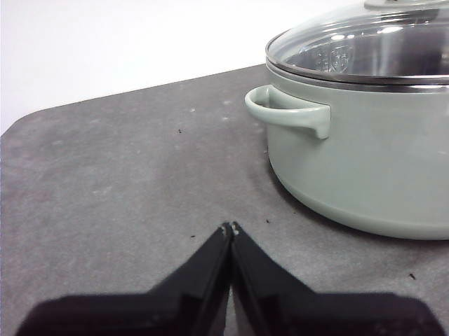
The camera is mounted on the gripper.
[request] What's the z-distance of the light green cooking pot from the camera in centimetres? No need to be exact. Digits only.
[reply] 21
